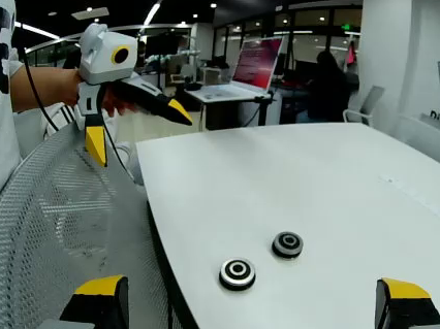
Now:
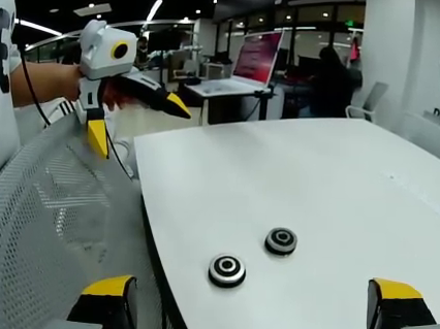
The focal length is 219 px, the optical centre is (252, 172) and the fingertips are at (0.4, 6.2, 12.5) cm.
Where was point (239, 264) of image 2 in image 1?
[249, 268]
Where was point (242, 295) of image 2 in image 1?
[252, 298]
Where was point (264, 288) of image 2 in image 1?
[273, 290]
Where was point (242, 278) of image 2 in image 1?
[252, 282]
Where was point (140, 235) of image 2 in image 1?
[147, 241]
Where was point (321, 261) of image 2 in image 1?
[327, 263]
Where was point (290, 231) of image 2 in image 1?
[296, 235]
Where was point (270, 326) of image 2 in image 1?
[281, 327]
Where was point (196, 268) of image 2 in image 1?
[207, 273]
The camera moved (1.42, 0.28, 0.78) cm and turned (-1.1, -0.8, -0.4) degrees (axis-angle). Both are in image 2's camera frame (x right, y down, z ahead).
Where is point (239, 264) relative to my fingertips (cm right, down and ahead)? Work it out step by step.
In image 1: (249, 268)
Lens distortion: too large to triangulate
Depth ~ 24.2 cm
Right of the camera ~ -1.6 cm
Down from the camera ~ 10.8 cm
Offset = (right, down, depth) - fingertips = (-1.6, 10.8, 24.2) - (0.4, 6.2, 12.5) = (-2.0, 4.6, 11.7) cm
Between the fingers? no
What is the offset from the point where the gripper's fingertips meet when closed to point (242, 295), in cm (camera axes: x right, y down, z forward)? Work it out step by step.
In image 1: (252, 298)
Lens distortion: too large to triangulate
Depth ~ 22.3 cm
Right of the camera ~ -1.2 cm
Down from the camera ~ 14.1 cm
Offset = (right, down, depth) - fingertips = (-1.2, 14.1, 22.3) - (0.4, 6.2, 12.5) = (-1.6, 7.9, 9.8) cm
Between the fingers? no
